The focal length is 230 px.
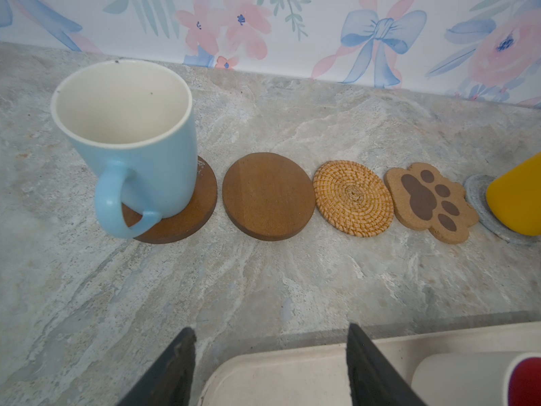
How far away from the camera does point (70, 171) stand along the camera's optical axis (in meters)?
0.244

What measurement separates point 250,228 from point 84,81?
6.61 inches

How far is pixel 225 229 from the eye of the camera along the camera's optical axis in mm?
240

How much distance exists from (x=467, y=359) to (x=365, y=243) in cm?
12.0

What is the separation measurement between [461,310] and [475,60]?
18.57 inches

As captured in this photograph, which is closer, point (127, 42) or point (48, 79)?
point (48, 79)

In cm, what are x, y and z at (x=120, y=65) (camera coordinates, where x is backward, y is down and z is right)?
(-16.7, -9.4, -10.9)

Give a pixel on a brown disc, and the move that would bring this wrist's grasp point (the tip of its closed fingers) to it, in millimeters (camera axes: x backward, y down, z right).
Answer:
[186,218], offset (-134, -38, -83)

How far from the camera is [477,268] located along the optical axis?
0.272 meters

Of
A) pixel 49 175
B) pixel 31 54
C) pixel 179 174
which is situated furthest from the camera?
pixel 31 54

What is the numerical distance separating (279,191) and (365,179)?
0.415ft

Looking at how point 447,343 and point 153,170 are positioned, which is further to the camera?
point 447,343

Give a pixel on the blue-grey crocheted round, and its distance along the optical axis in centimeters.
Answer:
(474, 190), 33.2 centimeters

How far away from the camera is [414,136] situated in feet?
1.259

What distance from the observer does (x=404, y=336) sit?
0.202 metres

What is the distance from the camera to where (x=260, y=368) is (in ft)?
0.593

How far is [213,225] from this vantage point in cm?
24.0

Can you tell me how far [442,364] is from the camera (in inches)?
7.00

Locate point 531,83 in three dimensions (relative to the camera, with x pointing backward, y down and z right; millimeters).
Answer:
(-511, -244, 569)
